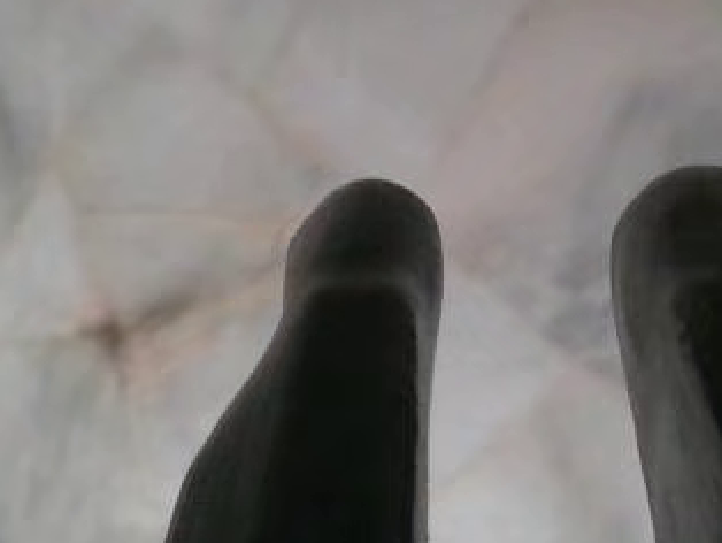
Operator: Can you tell if the spot at pixel [72, 327] is closer to the camera than the spot at pixel [707, 44]? (yes/no)
Robot: No
Operator: From the spot at pixel [72, 327], how far is the spot at pixel [707, 44]? Tell me briefly.
Robot: I get 510 mm.
Operator: Please tell me the depth of the spot at pixel [152, 54] as seen from the camera. Tell me briefly.
Robot: The camera is 704 mm from the spot at pixel [152, 54].
Operator: From the camera, how far is the spot at pixel [527, 399]? Tell me briefly.
Robot: Maybe 648 mm.
Operator: What distance is the spot at pixel [120, 325] from the camera at? Tell me briefly.
Robot: Depth: 743 mm.
Operator: In this picture, how far from the camera is the spot at pixel [88, 265]? Tell me briefly.
Robot: About 745 mm.
